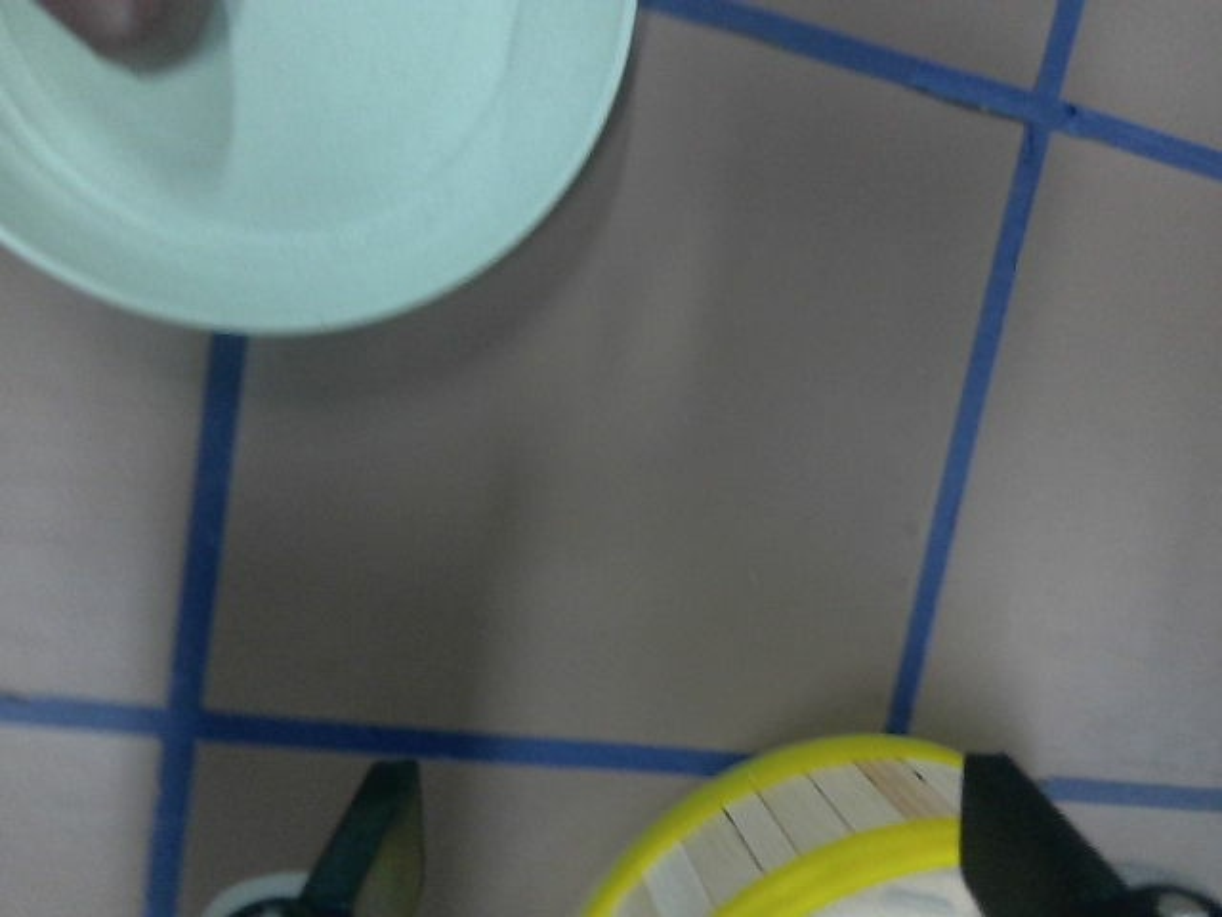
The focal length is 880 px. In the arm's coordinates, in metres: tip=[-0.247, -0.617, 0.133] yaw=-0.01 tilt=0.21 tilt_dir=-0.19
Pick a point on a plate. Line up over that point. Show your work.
Plate: at (340, 157)
Where the gripper would land: (572, 583)
Error right in the image ≈ -0.065 m
Error up in the image ≈ 0.129 m
Image right, in the arm's axes = (cos(yaw), sin(yaw)) = (cos(-0.01), sin(-0.01)) = (1.000, -0.010)
Image up, in the arm's axes = (-sin(yaw), cos(yaw)) = (0.010, 1.000)
Move = error right * image right + error up * image up = -0.065 * (1.000, -0.010) + 0.129 * (0.010, 1.000) = (-0.064, 0.130) m
New position = tip + move = (-0.247, -0.617) + (-0.064, 0.130) = (-0.311, -0.487) m
Length of the move = sqrt((-0.064)^2 + 0.130^2) = 0.145 m
Lined up already (within 0.02 m)? 0.145 >= 0.02, so no
